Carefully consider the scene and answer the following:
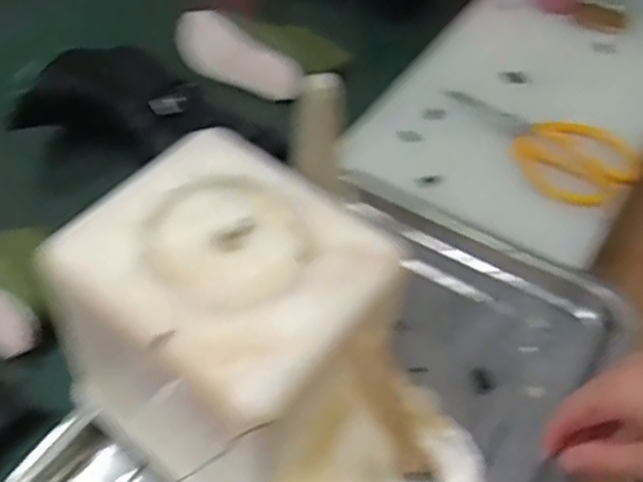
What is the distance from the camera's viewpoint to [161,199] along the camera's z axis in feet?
1.207

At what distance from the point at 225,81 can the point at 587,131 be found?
393 millimetres

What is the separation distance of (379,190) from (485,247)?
0.331 ft

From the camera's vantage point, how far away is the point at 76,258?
360 mm

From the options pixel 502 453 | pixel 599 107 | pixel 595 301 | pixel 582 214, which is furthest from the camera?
pixel 599 107

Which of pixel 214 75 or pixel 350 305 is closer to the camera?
pixel 350 305

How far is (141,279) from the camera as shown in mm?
343

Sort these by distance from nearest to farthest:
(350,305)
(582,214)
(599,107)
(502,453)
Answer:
(350,305) → (502,453) → (582,214) → (599,107)

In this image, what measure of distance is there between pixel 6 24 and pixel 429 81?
593mm

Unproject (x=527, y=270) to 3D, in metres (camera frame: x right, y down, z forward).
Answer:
(0.163, 0.023, 0.557)

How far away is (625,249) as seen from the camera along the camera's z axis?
2.683ft

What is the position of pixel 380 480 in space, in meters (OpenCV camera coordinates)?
(0.033, 0.134, 0.394)

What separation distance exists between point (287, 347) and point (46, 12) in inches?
32.72

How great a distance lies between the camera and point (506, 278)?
561mm

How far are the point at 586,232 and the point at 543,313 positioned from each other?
9.9cm

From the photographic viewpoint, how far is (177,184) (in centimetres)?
37.5

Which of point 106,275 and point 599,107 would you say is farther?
point 599,107

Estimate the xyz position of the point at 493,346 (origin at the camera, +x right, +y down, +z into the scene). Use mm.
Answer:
(126, 77, 516)

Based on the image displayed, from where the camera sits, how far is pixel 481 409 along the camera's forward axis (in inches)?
19.30

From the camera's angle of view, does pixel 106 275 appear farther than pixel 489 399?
No

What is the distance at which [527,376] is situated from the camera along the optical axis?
508mm

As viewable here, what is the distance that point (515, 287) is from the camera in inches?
21.97

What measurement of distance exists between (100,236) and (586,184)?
0.441 meters
